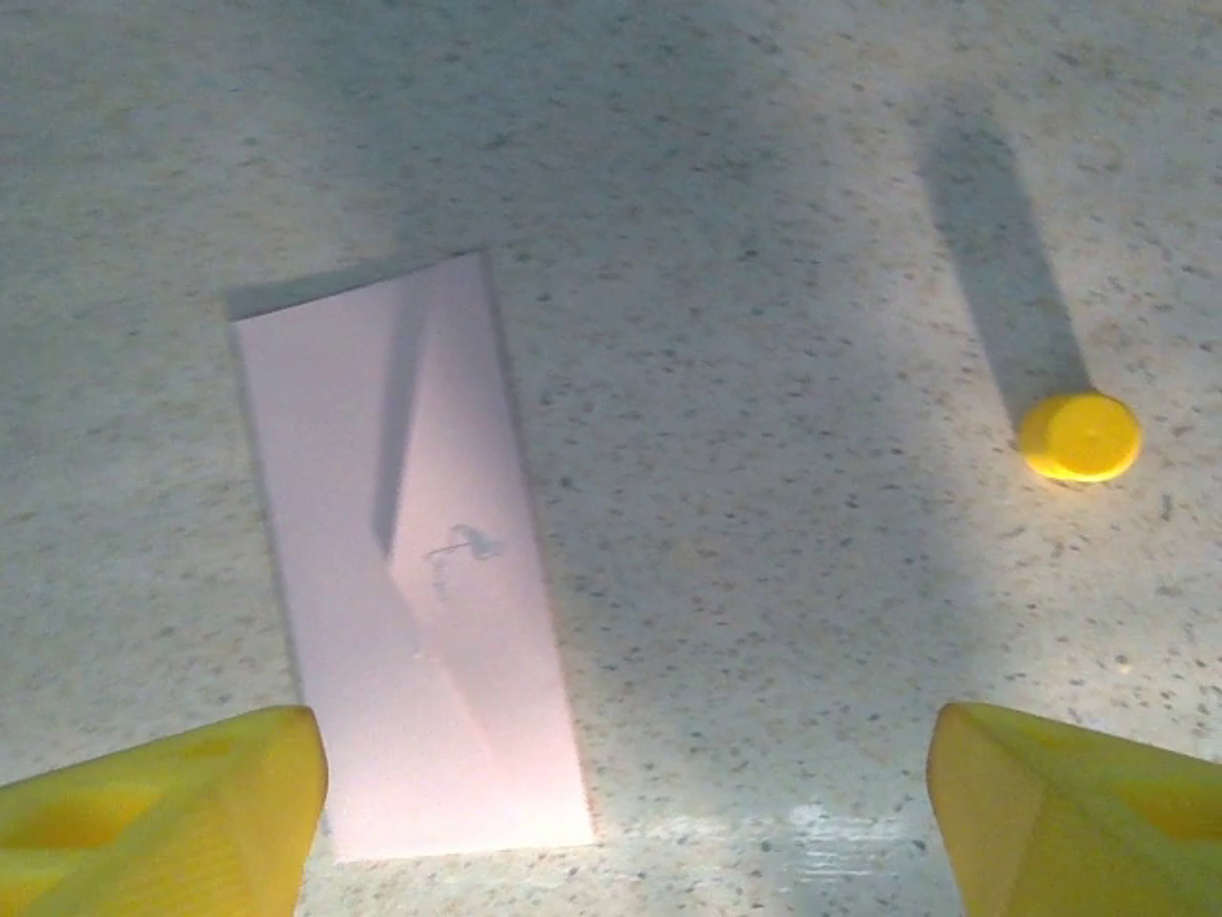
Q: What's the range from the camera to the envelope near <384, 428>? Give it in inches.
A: 11.3in
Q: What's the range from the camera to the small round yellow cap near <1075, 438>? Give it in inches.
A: 8.3in
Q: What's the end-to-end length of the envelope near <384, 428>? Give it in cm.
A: 22.0cm
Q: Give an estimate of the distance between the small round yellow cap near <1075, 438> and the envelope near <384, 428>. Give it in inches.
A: 9.2in
